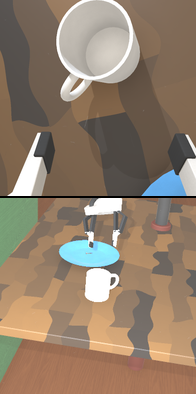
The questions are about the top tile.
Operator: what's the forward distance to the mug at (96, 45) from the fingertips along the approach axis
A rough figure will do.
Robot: Close to 6 inches.
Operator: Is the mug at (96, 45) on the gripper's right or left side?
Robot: Left, I think.
